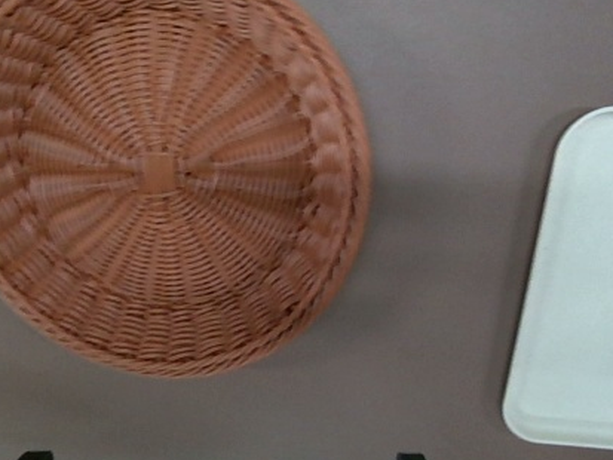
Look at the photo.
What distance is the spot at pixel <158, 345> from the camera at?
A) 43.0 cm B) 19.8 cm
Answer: A
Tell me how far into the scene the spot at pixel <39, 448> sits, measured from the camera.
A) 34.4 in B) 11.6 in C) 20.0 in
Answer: C
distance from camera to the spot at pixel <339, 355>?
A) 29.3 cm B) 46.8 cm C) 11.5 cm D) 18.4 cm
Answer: B
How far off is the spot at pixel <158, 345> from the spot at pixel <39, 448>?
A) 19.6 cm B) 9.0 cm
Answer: A
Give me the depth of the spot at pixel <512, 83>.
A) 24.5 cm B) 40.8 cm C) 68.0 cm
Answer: B
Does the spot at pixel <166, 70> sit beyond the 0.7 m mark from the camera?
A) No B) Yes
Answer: A
